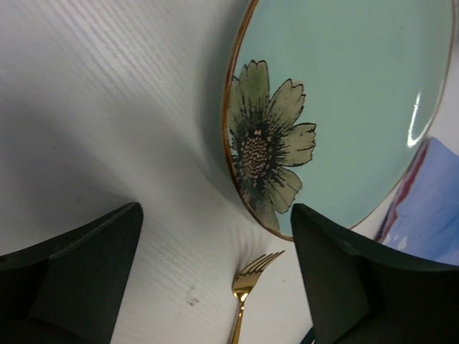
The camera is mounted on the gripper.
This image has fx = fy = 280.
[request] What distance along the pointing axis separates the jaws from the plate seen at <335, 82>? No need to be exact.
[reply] 0.09 m forward.
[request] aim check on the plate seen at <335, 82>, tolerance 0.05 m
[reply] nope
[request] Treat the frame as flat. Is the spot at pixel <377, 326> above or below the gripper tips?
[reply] The spot at pixel <377, 326> appears below the gripper tips in the frame.
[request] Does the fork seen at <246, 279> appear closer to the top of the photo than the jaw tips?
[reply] Nope.
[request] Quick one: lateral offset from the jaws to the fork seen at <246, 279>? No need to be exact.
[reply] Looks like 0.02 m to the right.
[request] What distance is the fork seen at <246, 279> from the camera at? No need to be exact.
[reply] Around 0.21 m.
